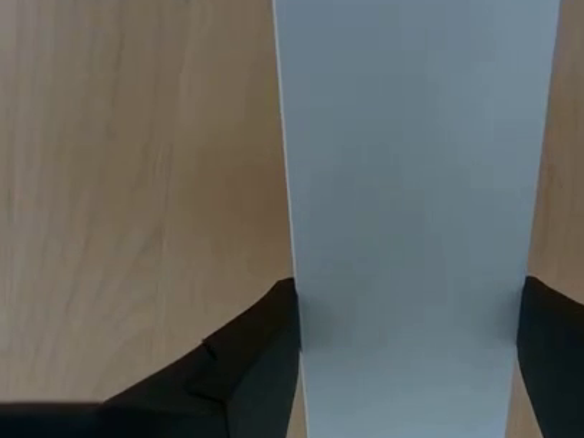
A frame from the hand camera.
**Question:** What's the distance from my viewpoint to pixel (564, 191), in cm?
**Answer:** Approximately 12 cm

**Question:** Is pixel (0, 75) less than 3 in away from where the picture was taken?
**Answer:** No

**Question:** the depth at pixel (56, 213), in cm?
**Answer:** Approximately 14 cm

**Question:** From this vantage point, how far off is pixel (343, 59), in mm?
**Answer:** Approximately 81 mm

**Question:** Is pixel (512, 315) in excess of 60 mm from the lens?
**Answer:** Yes

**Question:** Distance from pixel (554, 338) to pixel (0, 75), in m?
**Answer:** Approximately 0.15 m

